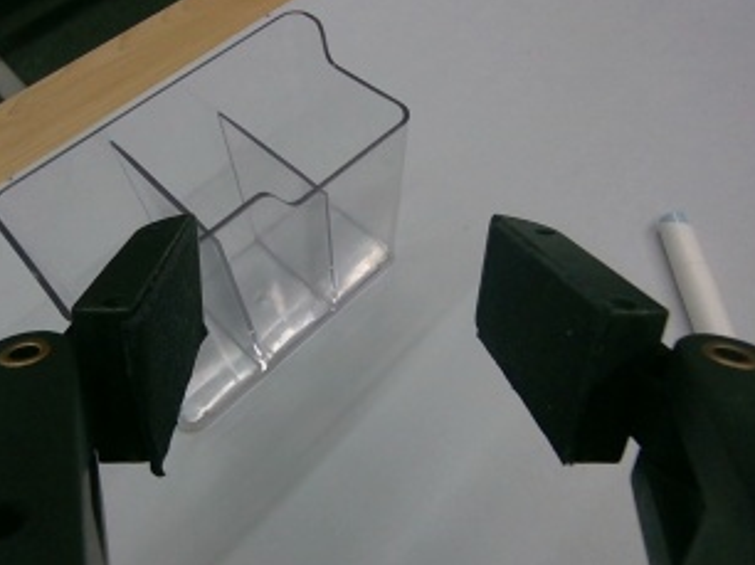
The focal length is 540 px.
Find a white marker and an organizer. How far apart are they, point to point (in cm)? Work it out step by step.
White marker: pixel (709, 317), depth ≈ 21.6 cm
Organizer: pixel (262, 146), depth ≈ 19.7 cm
Difference in the image plane ≈ 19.1 cm
Depth difference = 21.6 − 19.7 = 1.9 cm
Straight-line distance = √(difference in the image plane² + depth difference²) = √(19.1² + 1.9²) = 19.2 cm
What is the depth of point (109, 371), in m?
0.075
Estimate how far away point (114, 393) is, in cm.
7.7
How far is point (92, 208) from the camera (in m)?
0.189
